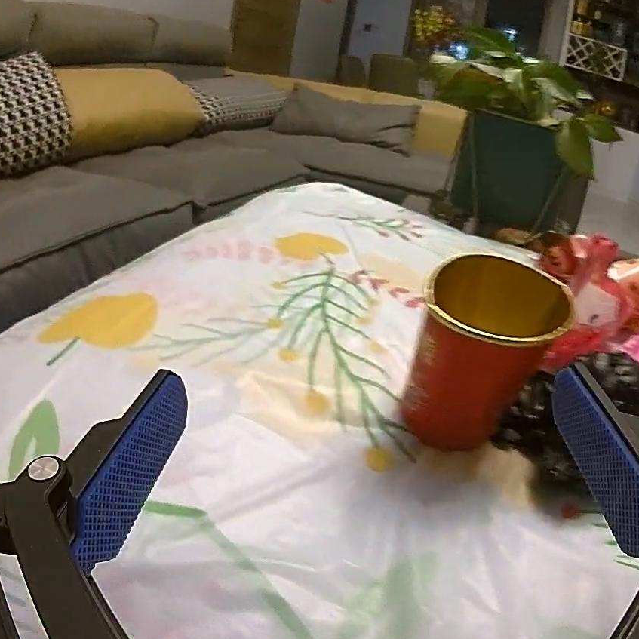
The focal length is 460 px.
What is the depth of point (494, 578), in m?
0.145
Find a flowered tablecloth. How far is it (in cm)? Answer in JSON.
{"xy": [224, 339], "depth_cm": 24.7}
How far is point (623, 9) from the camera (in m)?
3.868
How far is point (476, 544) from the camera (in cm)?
16.1
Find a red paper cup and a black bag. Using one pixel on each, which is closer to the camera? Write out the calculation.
Red paper cup: at (481, 355), depth ~ 17.4 cm
Black bag: at (535, 422), depth ~ 21.7 cm
Comparison: 17.4 < 21.7
Closer: red paper cup
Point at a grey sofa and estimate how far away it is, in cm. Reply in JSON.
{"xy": [37, 180], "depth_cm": 89.2}
